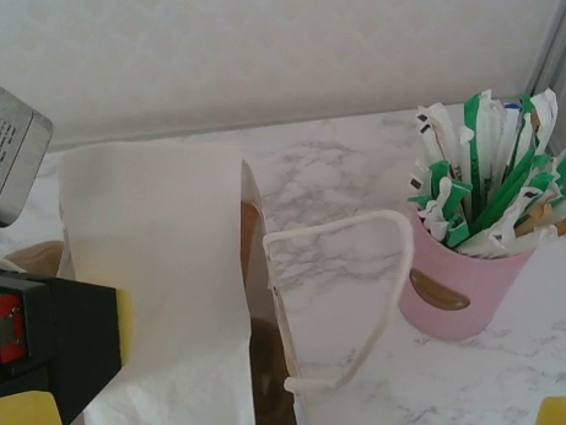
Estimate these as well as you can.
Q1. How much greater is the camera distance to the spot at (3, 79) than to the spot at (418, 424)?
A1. 0.196 meters

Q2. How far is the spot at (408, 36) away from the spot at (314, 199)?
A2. 0.241 meters

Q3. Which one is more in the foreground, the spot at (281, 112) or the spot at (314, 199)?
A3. the spot at (314, 199)

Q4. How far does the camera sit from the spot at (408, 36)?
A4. 0.621 meters

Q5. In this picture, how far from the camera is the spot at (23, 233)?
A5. 0.615 meters

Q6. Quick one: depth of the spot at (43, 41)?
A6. 0.592 meters

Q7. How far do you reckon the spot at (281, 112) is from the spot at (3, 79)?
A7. 0.367 meters

